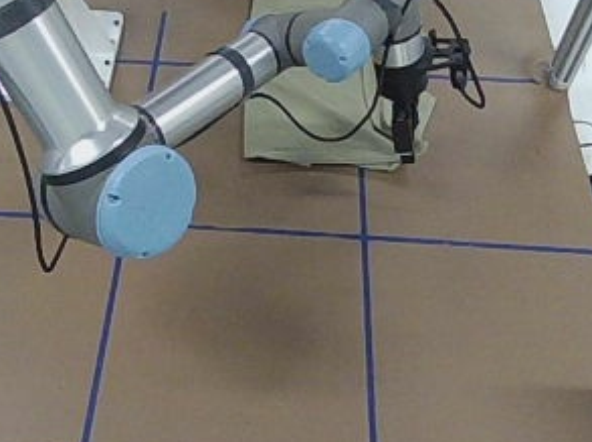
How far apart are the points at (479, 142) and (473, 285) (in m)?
0.314
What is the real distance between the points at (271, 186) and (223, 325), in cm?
29.2
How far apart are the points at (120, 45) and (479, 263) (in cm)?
80.5
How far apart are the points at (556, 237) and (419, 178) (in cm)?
24.4
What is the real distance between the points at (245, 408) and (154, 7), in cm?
92.1
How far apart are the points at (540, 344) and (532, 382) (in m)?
0.067
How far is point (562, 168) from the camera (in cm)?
131.6
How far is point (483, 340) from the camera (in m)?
1.127
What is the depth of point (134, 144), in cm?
72.4
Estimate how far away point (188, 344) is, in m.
1.119
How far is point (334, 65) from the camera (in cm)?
94.4
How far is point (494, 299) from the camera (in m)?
1.171
